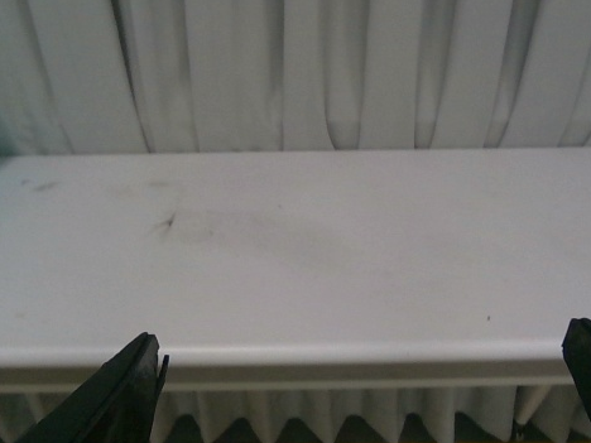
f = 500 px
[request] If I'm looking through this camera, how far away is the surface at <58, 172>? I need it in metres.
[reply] Approx. 0.761 metres
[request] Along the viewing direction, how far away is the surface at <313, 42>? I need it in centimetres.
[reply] Approx. 68.2 centimetres
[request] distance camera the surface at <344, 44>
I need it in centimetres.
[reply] Approx. 69.9 centimetres
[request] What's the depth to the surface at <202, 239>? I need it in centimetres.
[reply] Approx. 59.8 centimetres
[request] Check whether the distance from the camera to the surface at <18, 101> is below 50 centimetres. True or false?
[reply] False
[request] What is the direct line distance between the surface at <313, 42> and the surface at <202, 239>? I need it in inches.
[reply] Approx. 12.1 inches
